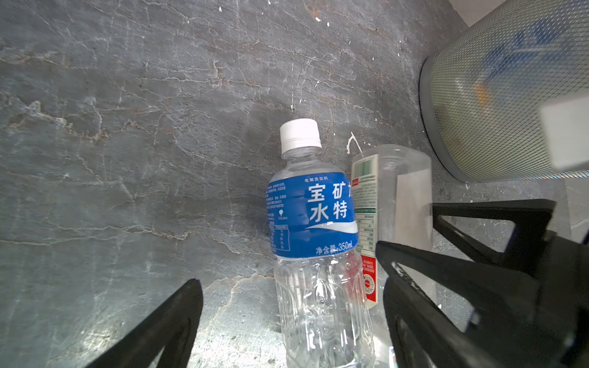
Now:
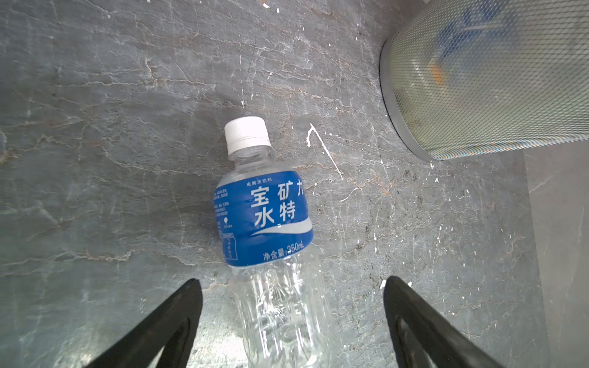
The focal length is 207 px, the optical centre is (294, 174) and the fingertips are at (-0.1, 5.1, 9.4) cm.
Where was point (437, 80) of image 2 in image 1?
[483, 100]
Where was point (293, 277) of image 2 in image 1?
[340, 275]
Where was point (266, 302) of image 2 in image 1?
[313, 296]
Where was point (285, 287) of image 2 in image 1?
[331, 284]
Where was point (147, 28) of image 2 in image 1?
[217, 34]
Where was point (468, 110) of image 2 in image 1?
[512, 133]
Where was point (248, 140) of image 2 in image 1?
[302, 140]
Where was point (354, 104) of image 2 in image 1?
[393, 117]
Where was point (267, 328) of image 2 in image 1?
[312, 322]
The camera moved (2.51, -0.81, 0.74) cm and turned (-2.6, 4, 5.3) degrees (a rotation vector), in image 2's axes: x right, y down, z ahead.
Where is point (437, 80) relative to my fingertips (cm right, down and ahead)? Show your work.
Same point in image 1: (483, 100)
Lens distortion: small
With the camera's turn undone = (483, 100) rotated by (2.6, -4, -5.3) degrees = (454, 78)
Parallax in x = 454 - 437 = 17 px
Pixels from centre = 454 - 294 = 160 px
Depth = (focal length × move right - pixels from centre × move ahead) / parallax = (207 × 2.51 - 160 × 0.74) / 17 = (519.57 - 118.4) / 17 = 401.17 / 17 = 23.6 cm
Right of the camera ≈ 16.4 cm
Down from the camera ≈ -10.0 cm
Offset = (right, down, depth) - fingertips = (16.4, -10.0, 23.6) - (-0.1, 5.1, 9.4) = (16.5, -15.1, 14.2) cm
If I closed now, would that point be between the fingertips? no
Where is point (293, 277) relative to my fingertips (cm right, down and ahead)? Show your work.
Same point in image 1: (340, 275)
Lens distortion: small
With the camera's turn undone = (340, 275) rotated by (2.6, -4, -5.3) degrees = (333, 258)
Parallax in x = 333 - 293 = 40 px
Pixels from centre = 333 - 294 = 39 px
Depth = (focal length × move right - pixels from centre × move ahead) / parallax = (207 × 2.51 - 39 × 0.74) / 40 = (519.57 - 28.86) / 40 = 490.71 / 40 = 12.3 cm
Right of the camera ≈ -0.1 cm
Down from the camera ≈ 5.8 cm
Offset = (right, down, depth) - fingertips = (-0.1, 5.8, 12.3) - (-0.1, 5.1, 9.4) = (0.0, 0.7, 2.9) cm
If I closed now, would that point be between the fingertips? no
